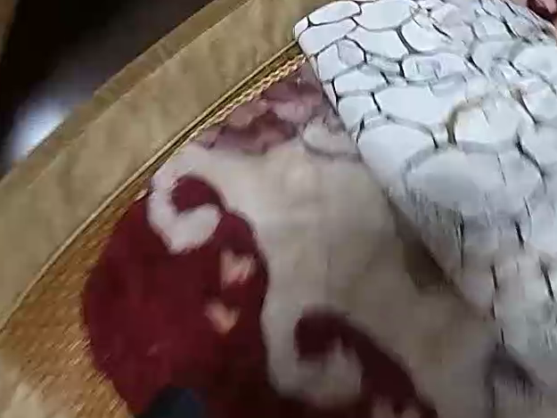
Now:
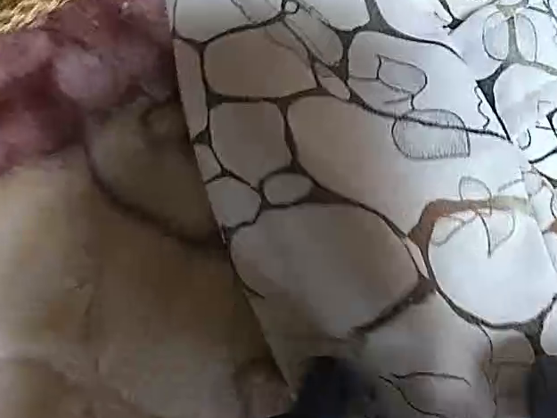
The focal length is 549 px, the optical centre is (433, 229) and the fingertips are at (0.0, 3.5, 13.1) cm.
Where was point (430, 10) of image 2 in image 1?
[436, 38]
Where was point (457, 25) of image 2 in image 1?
[452, 39]
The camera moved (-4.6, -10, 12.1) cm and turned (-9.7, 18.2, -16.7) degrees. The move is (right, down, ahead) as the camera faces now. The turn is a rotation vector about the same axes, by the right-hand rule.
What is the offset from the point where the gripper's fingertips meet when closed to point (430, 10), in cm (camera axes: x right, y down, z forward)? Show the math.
Match in image 1: (436, 38)
Lens distortion: large, but it has little effect on this depth
Corrected for the turn = (436, 38) rotated by (9.7, -18.2, 16.7) degrees = (329, -99)
Parallax in y = -99 − 10 = -109 px
Pixels from centre = -99 − 229 = -328 px
Depth = (focal length × move down − pixels from centre × move ahead) ÷ parallax = (549 × (-10) − (-328) × 12.1) ÷ (-109) = (-5490 − (-3968.8)) ÷ (-109) = -1521.2 ÷ (-109) = 14.0 cm
Right of the camera ≈ -0.1 cm
Down from the camera ≈ -5.9 cm
Offset = (right, down, depth) − fingertips = (-0.1, -5.9, 14.0) − (0.0, 3.5, 13.1) = (-0.1, -9.4, 0.9) cm
Between the fingers? no
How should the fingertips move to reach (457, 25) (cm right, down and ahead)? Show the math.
Match in image 1: (452, 39)
Lens distortion: small
Corrected for the turn = (452, 39) rotated by (9.7, -18.2, 16.7) degrees = (346, -90)
Parallax in y = -90 − 25 = -115 px
Pixels from centre = -90 − 229 = -319 px
Depth = (focal length × move down − pixels from centre × move ahead) ÷ parallax = (549 × (-10) − (-319) × 12.1) ÷ (-115) = (-5490 − (-3859.9)) ÷ (-115) = -1630.1 ÷ (-115) = 14.2 cm
Right of the camera ≈ 0.7 cm
Down from the camera ≈ -5.5 cm
Offset = (right, down, depth) − fingertips = (0.7, -5.5, 14.2) − (0.0, 3.5, 13.1) = (0.7, -9.0, 1.1) cm
Between the fingers? no
